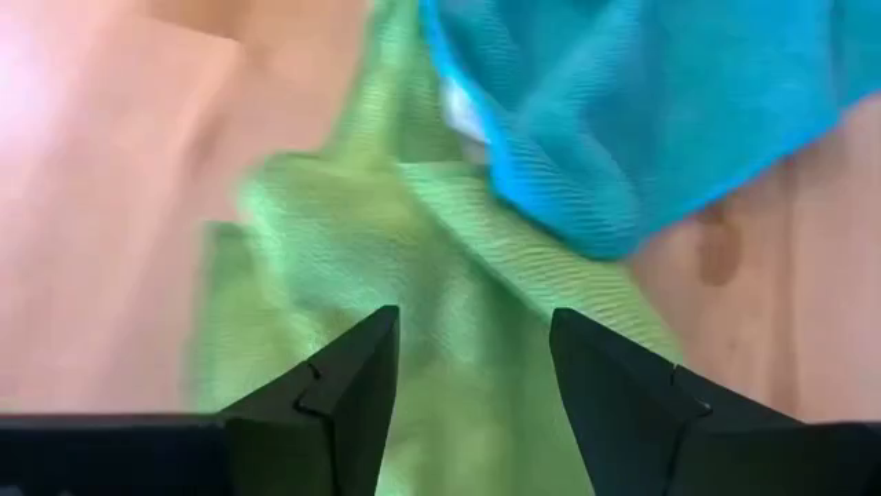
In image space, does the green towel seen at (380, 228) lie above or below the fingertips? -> above
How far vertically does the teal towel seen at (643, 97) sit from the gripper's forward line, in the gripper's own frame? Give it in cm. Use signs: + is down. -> -5.3
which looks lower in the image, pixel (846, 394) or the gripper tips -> pixel (846, 394)
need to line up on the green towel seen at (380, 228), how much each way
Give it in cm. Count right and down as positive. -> -3.1, -1.3
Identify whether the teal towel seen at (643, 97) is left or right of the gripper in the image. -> right
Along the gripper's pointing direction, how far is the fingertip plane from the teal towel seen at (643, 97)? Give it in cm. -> 7.8
